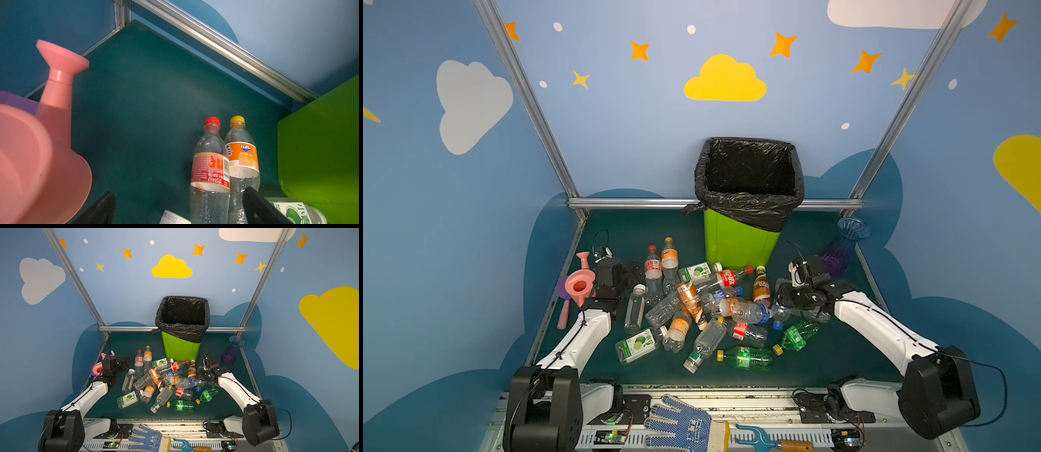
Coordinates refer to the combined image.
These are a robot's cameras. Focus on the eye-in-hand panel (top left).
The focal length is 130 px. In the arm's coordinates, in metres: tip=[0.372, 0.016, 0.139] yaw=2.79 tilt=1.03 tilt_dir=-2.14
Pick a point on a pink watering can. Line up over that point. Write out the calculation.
Pink watering can: at (38, 155)
Spot straight below the gripper: (149, 198)
Gap right in the image ~ -0.096 m
Gap up in the image ~ 0.022 m
Image right, in the arm's axes = (cos(yaw), sin(yaw)) = (cos(2.79), sin(2.79)) = (-0.939, 0.344)
Image up, in the arm's axes = (-sin(yaw), cos(yaw)) = (-0.344, -0.939)
Move = gap right * image right + gap up * image up = -0.096 * (-0.939, 0.344) + 0.022 * (-0.344, -0.939) = (0.083, -0.054) m
New position = tip + move = (0.372, 0.016) + (0.083, -0.054) = (0.455, -0.038) m
Length of the move = sqrt(0.083**2 + (-0.054)**2) = 0.099 m
Already lined up (within 0.02 m)? 0.099 >= 0.02, so no
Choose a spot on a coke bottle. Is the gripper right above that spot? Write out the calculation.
Coke bottle: at (210, 170)
Spot straight below the gripper: (149, 198)
Gap right in the image ~ 0.080 m
Gap up in the image ~ 0.031 m
Image right, in the arm's axes = (cos(yaw), sin(yaw)) = (cos(2.79), sin(2.79)) = (-0.939, 0.344)
Image up, in the arm's axes = (-sin(yaw), cos(yaw)) = (-0.344, -0.939)
Move = gap right * image right + gap up * image up = 0.080 * (-0.939, 0.344) + 0.031 * (-0.344, -0.939) = (-0.086, -0.002) m
New position = tip + move = (0.372, 0.016) + (-0.086, -0.002) = (0.286, 0.014) m
Length of the move = sqrt((-0.086)**2 + (-0.002)**2) = 0.086 m
Lined up (within 0.02 m)? 0.086 >= 0.02, so no
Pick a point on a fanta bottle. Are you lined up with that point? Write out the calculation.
Fanta bottle: at (242, 157)
Spot straight below the gripper: (149, 198)
Gap right in the image ~ 0.149 m
Gap up in the image ~ 0.056 m
Image right, in the arm's axes = (cos(yaw), sin(yaw)) = (cos(2.79), sin(2.79)) = (-0.939, 0.344)
Image up, in the arm's axes = (-sin(yaw), cos(yaw)) = (-0.344, -0.939)
Move = gap right * image right + gap up * image up = 0.149 * (-0.939, 0.344) + 0.056 * (-0.344, -0.939) = (-0.159, -0.001) m
New position = tip + move = (0.372, 0.016) + (-0.159, -0.001) = (0.213, 0.015) m
Length of the move = sqrt((-0.159)**2 + (-0.001)**2) = 0.159 m
Lined up (within 0.02 m)? 0.159 >= 0.02, so no
